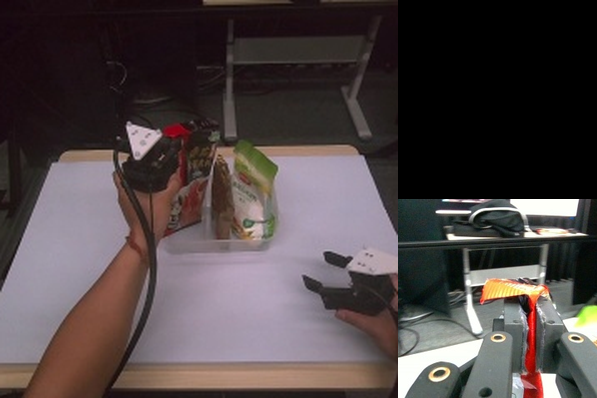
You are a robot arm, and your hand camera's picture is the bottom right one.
what depth is the spot at pixel 432,286 at
I need it in centimeters. Number only.
141
Which is the more faraway one, the spot at pixel 471,273 or the spot at pixel 544,358?
spot at pixel 471,273
How much farther than the spot at pixel 440,232 is the spot at pixel 596,285 from the camera, in centimeters? Number only.
28
please estimate depth for the spot at pixel 593,241
I need it in centimeters. Number only.
131
What's the distance to the spot at pixel 587,253 from the camera position, in centimeters? Number only.
137
